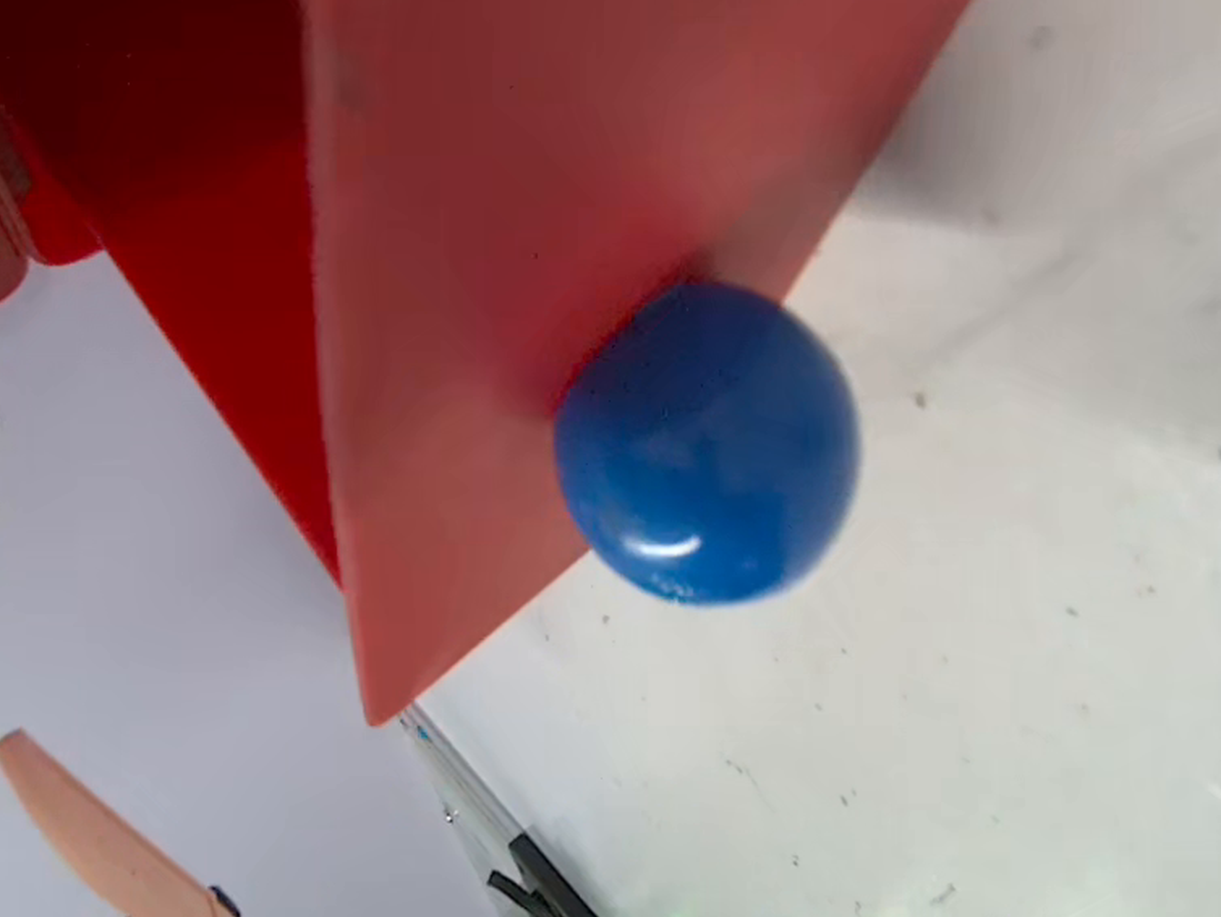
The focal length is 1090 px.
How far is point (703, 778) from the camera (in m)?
0.279
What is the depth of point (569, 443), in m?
0.107
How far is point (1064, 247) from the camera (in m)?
0.107
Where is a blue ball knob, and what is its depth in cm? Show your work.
Pixel: (711, 412)
Endpoints: (604, 559), (820, 342)
Size in the image = sqrt((820 - 604)^2 + (559 - 342)^2) = 306 px
Physical size ≈ 2.8 cm
Distance from the camera = focal length * physical size / size in the image = 1090 * 2.8 / 306 = 10.0 cm
